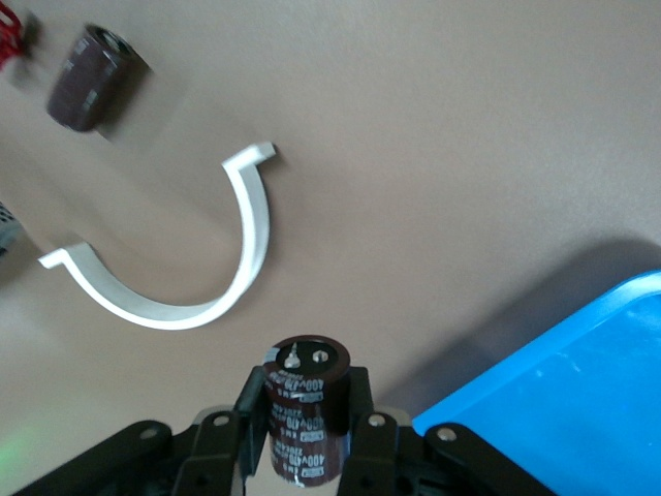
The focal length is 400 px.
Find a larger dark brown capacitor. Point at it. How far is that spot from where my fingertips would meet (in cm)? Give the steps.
Where the fingertips would meet: at (308, 403), depth ≈ 16.4 cm
Larger dark brown capacitor: at (95, 71), depth ≈ 24.0 cm
Ahead = object depth - fingertip depth = 24.0 - 16.4 = 7.6 cm
Right of the fingertips ≈ -13.4 cm
Down from the fingertips ≈ -17.1 cm
Total distance = √(ahead² + right² + down²) = √(7.6² + (-13.4)² + (-17.1)²) = 23.0 cm
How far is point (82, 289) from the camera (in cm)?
32.8
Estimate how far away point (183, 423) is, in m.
0.352
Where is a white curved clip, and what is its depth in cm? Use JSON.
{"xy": [79, 257], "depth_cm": 29.7}
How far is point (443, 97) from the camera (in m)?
0.226
